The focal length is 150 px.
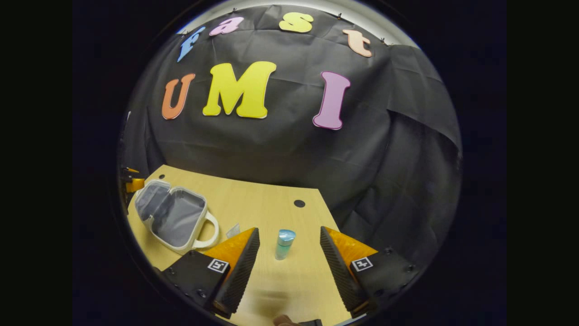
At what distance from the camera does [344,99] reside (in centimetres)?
60.9

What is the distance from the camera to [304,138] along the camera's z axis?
0.696m

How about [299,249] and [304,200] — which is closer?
[299,249]

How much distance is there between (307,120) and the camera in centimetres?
64.9

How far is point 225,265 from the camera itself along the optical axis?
6.8 cm

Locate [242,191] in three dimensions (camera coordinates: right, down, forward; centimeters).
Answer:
(-22.0, 8.0, 70.5)

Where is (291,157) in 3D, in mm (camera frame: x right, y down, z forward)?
(23, -109, 741)

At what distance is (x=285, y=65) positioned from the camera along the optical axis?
51.3cm

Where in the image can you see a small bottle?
[284,243]

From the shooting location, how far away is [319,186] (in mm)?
845

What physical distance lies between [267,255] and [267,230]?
117 millimetres

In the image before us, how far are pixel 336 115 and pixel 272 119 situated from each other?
31.2 centimetres

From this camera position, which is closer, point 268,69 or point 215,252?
point 215,252

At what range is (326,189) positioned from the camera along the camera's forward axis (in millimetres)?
861

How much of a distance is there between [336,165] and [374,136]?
31.2 cm

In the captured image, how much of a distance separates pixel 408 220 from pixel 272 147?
2.920 ft

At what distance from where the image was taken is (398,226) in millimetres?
660

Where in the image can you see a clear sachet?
[234,230]

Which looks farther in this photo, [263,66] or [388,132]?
[388,132]
